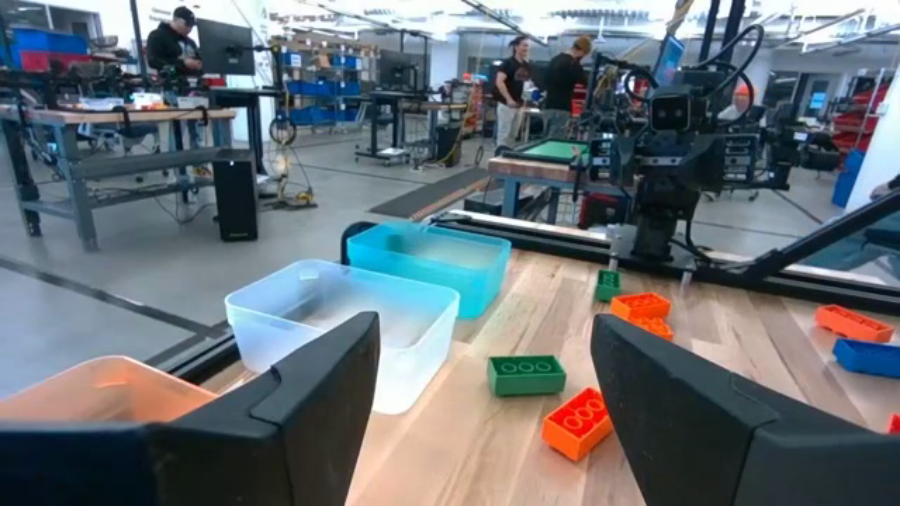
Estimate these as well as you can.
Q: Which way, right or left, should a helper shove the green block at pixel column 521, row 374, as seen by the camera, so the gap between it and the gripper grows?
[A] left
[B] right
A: [B]
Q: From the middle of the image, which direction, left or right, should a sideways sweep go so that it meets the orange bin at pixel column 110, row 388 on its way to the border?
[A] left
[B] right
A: [A]
